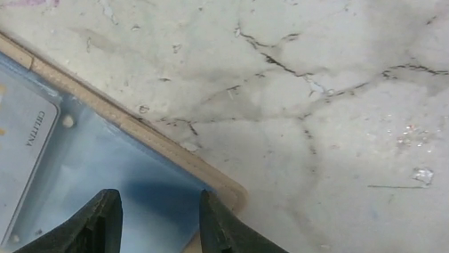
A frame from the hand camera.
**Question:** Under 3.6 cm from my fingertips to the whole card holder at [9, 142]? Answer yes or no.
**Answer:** No

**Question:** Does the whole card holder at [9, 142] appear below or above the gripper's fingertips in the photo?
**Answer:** Above

